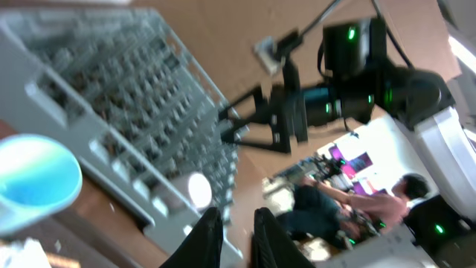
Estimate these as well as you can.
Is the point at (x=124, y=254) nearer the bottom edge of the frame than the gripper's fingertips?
Yes.
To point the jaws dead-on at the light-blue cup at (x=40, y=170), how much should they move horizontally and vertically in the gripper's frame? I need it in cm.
Left 21.9 cm, down 8.0 cm.
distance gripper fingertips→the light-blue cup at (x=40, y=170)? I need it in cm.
27.6 cm.
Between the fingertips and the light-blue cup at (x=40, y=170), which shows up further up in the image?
The light-blue cup at (x=40, y=170).
